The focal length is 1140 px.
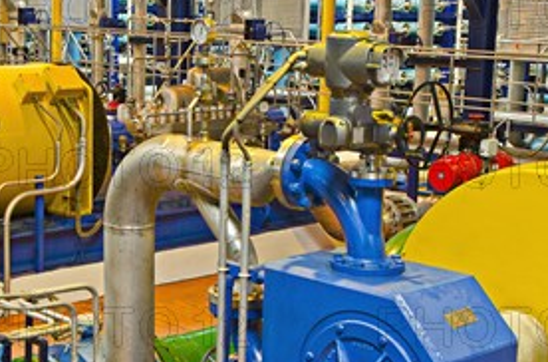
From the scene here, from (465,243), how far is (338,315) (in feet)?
2.69

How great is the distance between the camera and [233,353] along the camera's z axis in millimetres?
4533

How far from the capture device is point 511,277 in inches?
140

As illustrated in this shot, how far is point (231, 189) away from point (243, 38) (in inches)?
221

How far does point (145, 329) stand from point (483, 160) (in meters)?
3.82

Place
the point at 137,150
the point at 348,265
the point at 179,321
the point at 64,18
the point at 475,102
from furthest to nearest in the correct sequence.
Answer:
the point at 64,18 → the point at 475,102 → the point at 179,321 → the point at 137,150 → the point at 348,265

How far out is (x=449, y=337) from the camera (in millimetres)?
2861

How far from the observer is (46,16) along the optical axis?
45.0 feet

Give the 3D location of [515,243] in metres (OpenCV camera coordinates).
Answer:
(0.73, 0.19, 3.55)

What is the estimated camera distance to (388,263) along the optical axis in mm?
3103

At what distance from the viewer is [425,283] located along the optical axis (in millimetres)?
2987

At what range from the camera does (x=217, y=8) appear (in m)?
11.3

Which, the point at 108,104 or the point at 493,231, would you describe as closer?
the point at 493,231

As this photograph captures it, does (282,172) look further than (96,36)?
No

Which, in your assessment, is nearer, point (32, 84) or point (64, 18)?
point (32, 84)

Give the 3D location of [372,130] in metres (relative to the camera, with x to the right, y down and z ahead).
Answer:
(0.26, -0.13, 3.09)

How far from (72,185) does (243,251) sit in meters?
4.56

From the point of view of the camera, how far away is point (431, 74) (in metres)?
9.23

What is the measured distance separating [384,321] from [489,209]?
2.82ft

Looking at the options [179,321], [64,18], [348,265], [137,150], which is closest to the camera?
[348,265]

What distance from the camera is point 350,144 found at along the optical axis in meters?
3.10

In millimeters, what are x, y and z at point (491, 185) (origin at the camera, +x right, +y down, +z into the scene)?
(670, 17, 3597)

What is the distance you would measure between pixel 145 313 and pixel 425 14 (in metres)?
6.11
